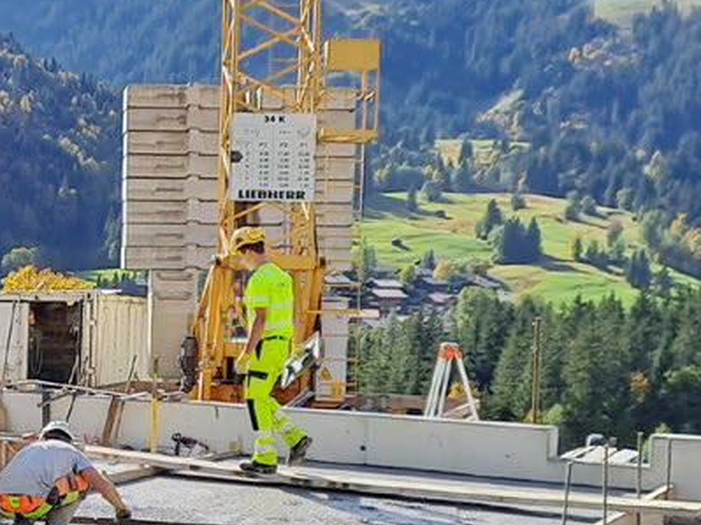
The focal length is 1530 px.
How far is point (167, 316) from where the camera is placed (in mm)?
29064

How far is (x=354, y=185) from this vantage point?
94.1 feet

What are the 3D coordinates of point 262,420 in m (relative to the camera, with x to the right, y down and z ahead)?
(-0.76, 1.36, 13.20)

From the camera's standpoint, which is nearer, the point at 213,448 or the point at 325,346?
the point at 213,448

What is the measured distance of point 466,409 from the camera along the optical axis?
19.2 meters

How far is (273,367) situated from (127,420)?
12.1ft

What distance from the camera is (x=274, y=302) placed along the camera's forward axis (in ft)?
42.5

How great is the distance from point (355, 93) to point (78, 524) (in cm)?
1748

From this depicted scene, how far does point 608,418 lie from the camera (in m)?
75.2

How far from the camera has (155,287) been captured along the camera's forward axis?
2910 centimetres

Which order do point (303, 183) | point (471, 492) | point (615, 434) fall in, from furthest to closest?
point (615, 434) → point (303, 183) → point (471, 492)

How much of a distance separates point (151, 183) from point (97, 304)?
307 cm

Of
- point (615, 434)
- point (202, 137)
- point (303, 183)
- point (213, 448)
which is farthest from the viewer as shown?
point (615, 434)

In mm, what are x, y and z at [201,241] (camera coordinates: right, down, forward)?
(-2874, -406, 29383)

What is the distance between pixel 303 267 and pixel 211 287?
1361 mm

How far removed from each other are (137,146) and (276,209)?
290cm

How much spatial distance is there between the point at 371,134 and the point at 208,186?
4.90 m

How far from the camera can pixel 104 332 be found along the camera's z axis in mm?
27794

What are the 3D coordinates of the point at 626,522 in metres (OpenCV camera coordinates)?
(2.18, 2.05, 12.15)

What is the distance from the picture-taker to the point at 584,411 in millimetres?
75727

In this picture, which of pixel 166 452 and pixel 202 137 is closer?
pixel 166 452

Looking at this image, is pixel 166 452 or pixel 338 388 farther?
pixel 338 388

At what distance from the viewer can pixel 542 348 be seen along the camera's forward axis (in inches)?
2967
